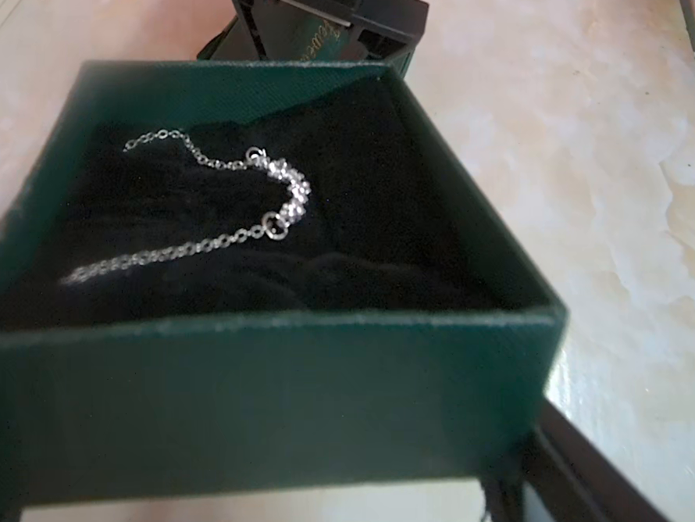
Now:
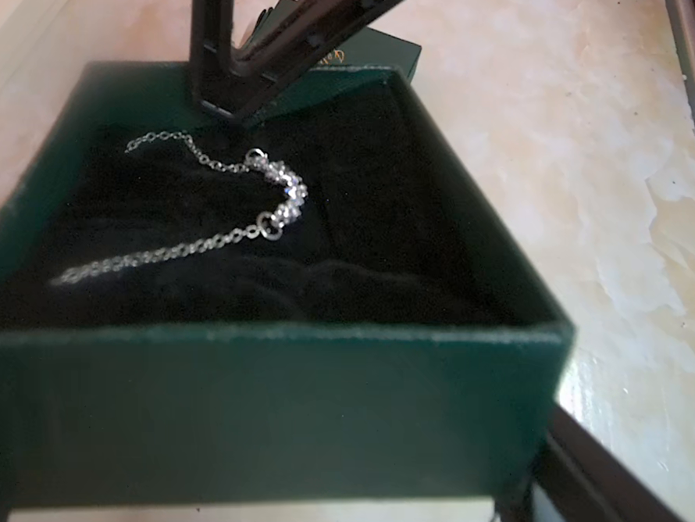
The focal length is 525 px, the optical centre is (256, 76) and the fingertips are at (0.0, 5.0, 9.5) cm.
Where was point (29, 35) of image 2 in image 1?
out of view
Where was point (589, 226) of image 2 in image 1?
[603, 212]
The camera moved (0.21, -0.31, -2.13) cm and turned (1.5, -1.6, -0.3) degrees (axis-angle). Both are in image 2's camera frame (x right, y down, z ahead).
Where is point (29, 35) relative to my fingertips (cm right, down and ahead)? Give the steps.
Match in image 1: out of view, so can't triangulate
Estimated depth ≈ 30.8 cm
Right of the camera ≈ -13.3 cm
Down from the camera ≈ -2.2 cm
From the fingertips = (right, down, depth) - fingertips = (-13.3, -2.2, 30.8) - (0.0, 5.0, 9.5) = (-13.3, -7.2, 21.3) cm
Between the fingers? no
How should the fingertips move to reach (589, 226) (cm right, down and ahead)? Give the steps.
Match in image 1: (603, 212)
Lens distortion: small
Corrected for the turn = (603, 212) rotated by (-1.5, 1.6, 0.3) degrees = (626, 231)
Shift in x = 626 - 589 = 37 px
Pixels from centre = 626 - 256 = 370 px
Depth = (focal length · move right - pixels from centre · move ahead) / shift = (525 · 0.21 - 370 · (-2.13)) / 37 = (110.25 - (-788.1)) / 37 = 898.35 / 37 = 24.3 cm
Right of the camera ≈ 15.4 cm
Down from the camera ≈ 6.5 cm
From the fingertips = (right, down, depth) - fingertips = (15.4, 6.5, 24.3) - (0.0, 5.0, 9.5) = (15.4, 1.5, 14.8) cm
Between the fingers? no
